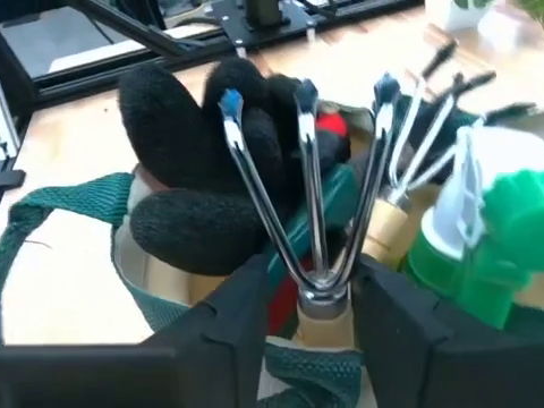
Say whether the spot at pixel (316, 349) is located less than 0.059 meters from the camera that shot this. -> no
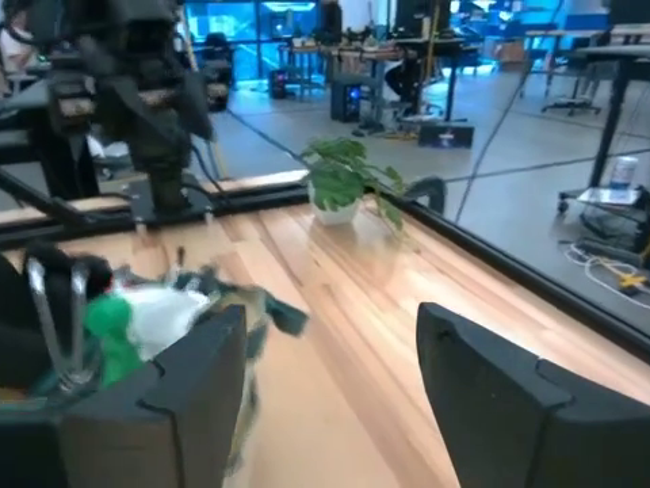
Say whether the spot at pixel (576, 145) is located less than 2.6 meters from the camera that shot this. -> no
